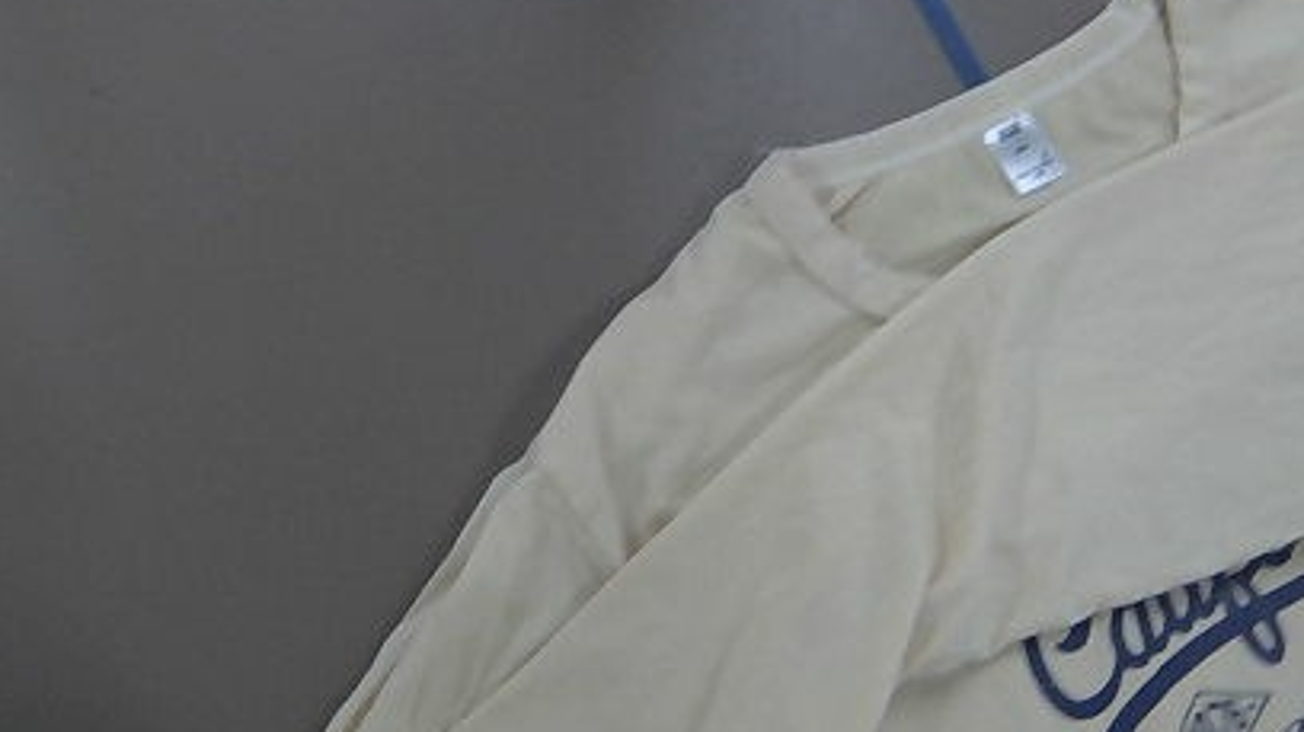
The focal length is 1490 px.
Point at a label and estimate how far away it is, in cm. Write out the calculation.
Location: (1017, 142)
Edge pixels: (1003, 119), (1046, 187)
Size in pixels = sqrt((1046 - 1003)**2 + (187 - 119)**2) = 80 px
True size ~ 2.8 cm
Depth = focal length * true size / size in pixels = 1490 * 2.8 / 80 = 52.1 cm
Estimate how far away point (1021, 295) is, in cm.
49.2
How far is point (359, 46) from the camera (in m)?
0.51
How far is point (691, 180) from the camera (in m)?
0.50
